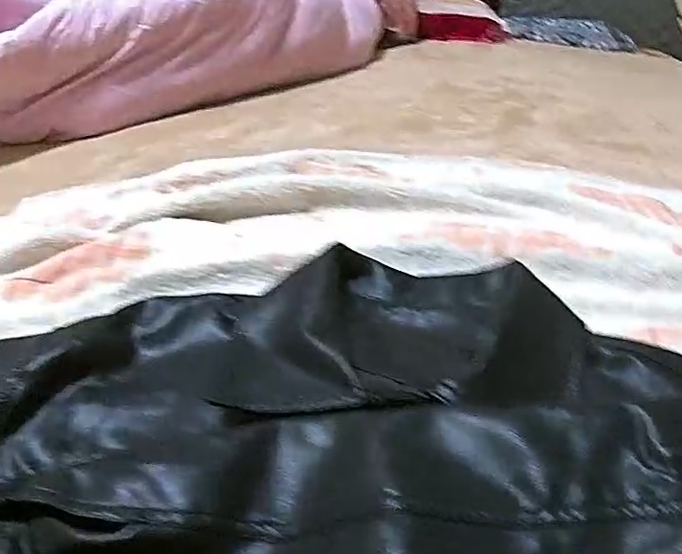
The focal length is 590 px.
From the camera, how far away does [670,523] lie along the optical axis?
200 millimetres

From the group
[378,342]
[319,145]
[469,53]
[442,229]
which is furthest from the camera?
[469,53]

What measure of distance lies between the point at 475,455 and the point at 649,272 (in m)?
0.26

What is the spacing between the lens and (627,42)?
5.035ft

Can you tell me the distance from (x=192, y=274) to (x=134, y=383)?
128mm

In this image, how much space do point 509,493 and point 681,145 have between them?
28.13 inches

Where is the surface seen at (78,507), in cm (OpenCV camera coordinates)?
(-10.9, 9.1, 21.1)

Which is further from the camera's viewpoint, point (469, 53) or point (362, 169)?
point (469, 53)

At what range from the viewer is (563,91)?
3.176ft

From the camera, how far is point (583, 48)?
148.1cm

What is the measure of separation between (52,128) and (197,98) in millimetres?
270

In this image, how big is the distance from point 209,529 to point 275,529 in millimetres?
27

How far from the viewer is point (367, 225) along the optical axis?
482 mm

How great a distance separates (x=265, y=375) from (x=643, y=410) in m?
0.19

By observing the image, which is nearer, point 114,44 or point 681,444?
point 681,444

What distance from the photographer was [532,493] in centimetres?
21.2

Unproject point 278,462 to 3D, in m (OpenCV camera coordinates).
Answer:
(-0.026, 0.077, 0.235)

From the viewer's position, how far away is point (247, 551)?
206mm

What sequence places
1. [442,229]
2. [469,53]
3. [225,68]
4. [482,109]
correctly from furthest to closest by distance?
1. [469,53]
2. [225,68]
3. [482,109]
4. [442,229]

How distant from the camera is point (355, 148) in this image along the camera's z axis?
69.0cm

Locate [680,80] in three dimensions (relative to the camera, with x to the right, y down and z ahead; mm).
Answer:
(796, -517, 1188)

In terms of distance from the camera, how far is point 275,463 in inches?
9.20

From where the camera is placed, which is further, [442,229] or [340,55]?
[340,55]
